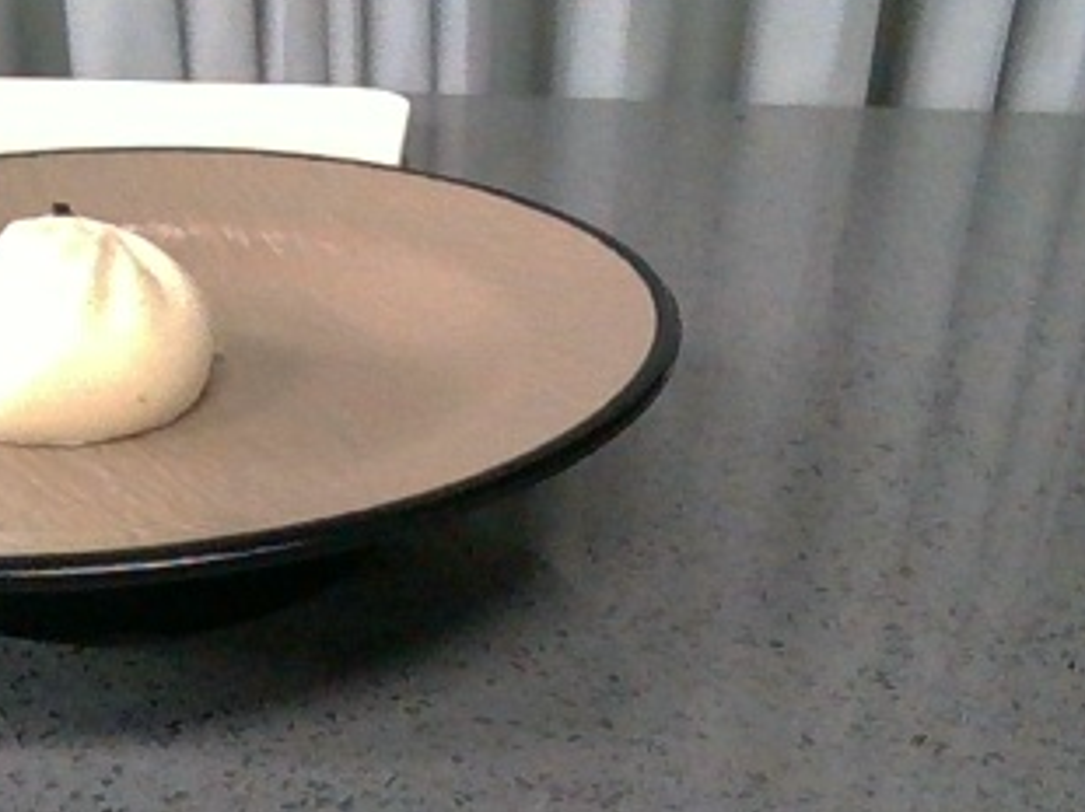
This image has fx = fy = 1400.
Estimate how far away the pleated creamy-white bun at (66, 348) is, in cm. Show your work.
Actual span ≈ 4.5 cm
Opposite edges: (66, 215), (66, 442)
Apparent span = 442 − 215 = 227 px
Distance from the camera = focal length × actual span ÷ apparent span = 1400 × 4.5 ÷ 227 = 27.8 cm
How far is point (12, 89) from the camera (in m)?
0.667
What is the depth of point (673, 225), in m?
0.508
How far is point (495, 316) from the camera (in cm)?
31.4
